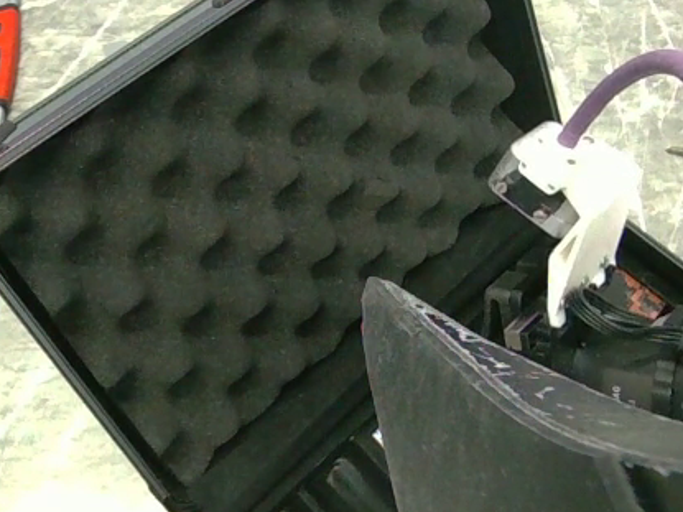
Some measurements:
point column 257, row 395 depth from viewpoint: 38.9 centimetres
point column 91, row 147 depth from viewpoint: 29.0 centimetres
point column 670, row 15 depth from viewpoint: 62.7 centimetres
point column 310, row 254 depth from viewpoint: 38.7 centimetres
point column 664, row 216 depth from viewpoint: 54.0 centimetres
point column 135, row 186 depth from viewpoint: 31.3 centimetres
